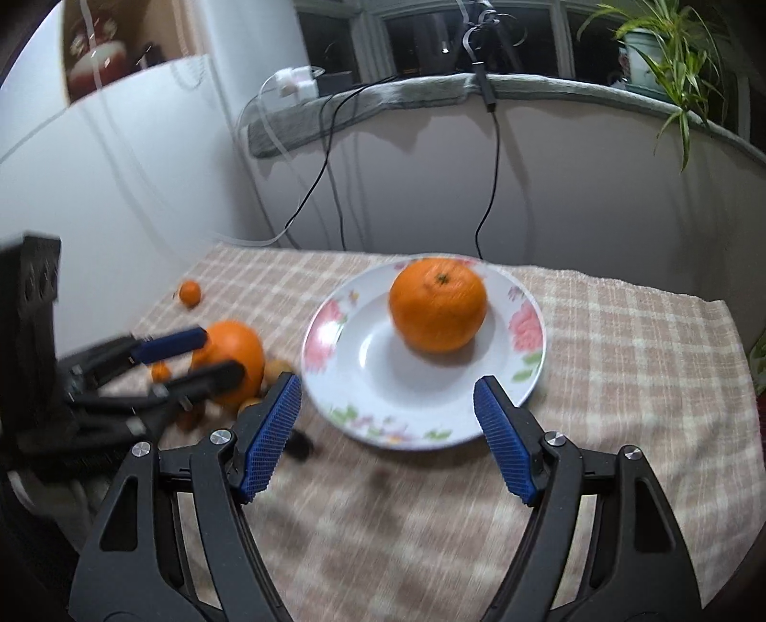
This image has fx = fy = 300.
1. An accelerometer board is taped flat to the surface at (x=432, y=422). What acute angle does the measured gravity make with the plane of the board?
About 53 deg.
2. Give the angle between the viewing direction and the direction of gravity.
About 48 deg.
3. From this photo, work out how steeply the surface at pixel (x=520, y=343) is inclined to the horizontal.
About 34 deg.
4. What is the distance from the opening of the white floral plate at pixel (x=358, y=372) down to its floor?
About 2.9 cm.
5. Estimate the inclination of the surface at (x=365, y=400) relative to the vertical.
About 52 deg.
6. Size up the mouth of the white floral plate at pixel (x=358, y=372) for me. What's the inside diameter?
About 16.6 cm.
